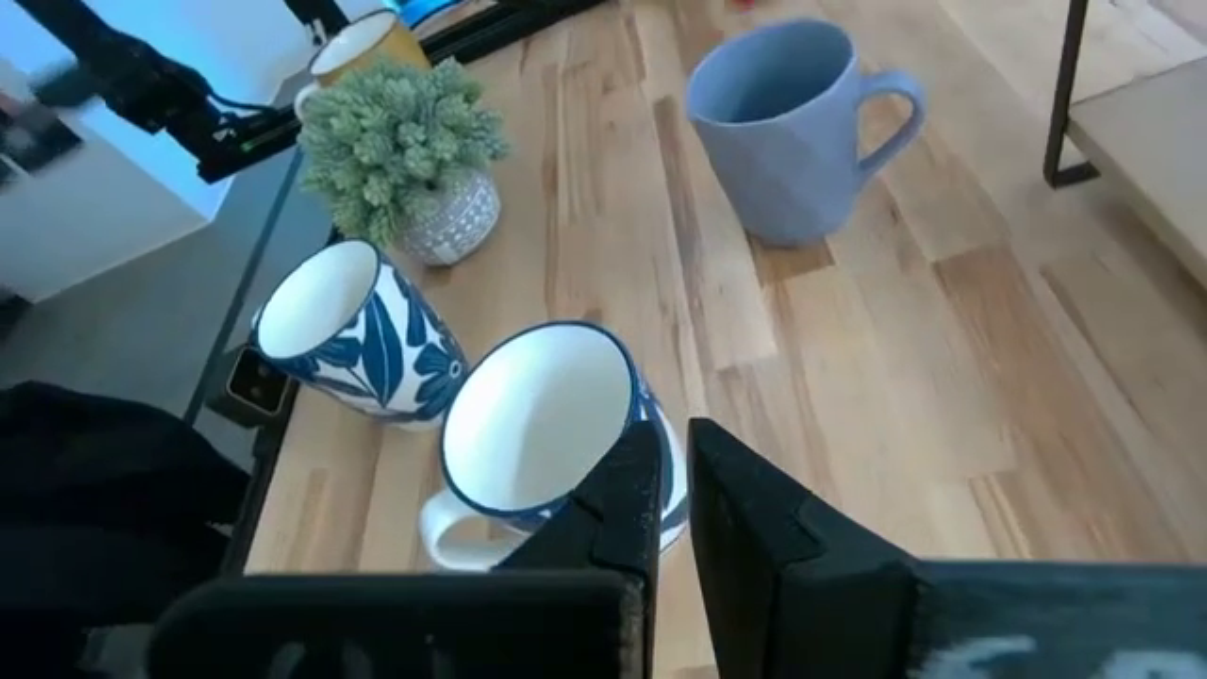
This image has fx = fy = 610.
Centring the handle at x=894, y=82 horizontally in the frame: does it need to travel right or left?
=> Left
Would the robot find the blue-grey mug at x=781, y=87 narrow enough for its fingers, which open to 7.3 centimeters?
=> No
